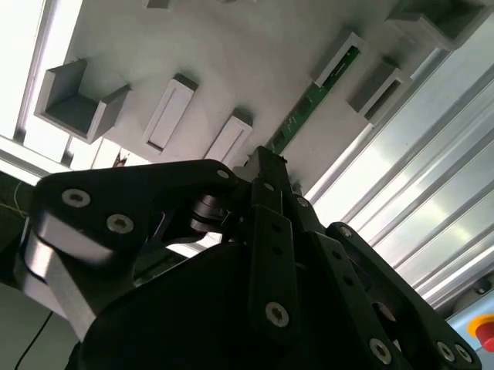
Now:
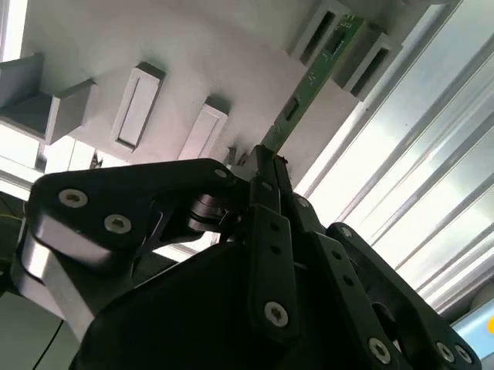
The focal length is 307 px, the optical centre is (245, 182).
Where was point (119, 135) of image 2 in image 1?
[149, 137]
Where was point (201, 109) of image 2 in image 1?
[227, 119]
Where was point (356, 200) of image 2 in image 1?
[357, 208]
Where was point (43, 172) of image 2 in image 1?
[67, 167]
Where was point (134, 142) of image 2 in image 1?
[163, 145]
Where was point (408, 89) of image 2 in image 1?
[411, 114]
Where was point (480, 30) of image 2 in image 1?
[476, 68]
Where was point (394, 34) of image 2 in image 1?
[405, 69]
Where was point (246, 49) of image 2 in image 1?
[274, 69]
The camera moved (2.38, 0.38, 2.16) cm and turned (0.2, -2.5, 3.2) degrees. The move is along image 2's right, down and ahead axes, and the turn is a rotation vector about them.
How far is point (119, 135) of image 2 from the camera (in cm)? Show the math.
Same point in image 1: (149, 137)
Lens distortion: small
Corrected for the turn = (149, 137) rotated by (-0.2, 2.5, -3.2) degrees = (161, 144)
Shift in x = 161 - 119 = 42 px
Pixels from centre = 161 - 245 = -84 px
Depth = (focal length × move right - pixels from centre × move ahead) / shift = (307 × 2.38 - (-84) × 2.16) / 42 = (730.66 - (-181.44)) / 42 = 912.1 / 42 = 21.7 cm
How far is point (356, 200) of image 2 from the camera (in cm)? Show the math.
Same point in image 1: (357, 208)
Lens distortion: small
Corrected for the turn = (357, 208) rotated by (-0.2, 2.5, -3.2) degrees = (374, 203)
Shift in x = 374 - 356 = 18 px
Pixels from centre = 374 - 245 = 129 px
Depth = (focal length × move right - pixels from centre × move ahead) / shift = (307 × 2.38 - 129 × 2.16) / 18 = (730.66 - 278.64) / 18 = 452.02 / 18 = 25.1 cm
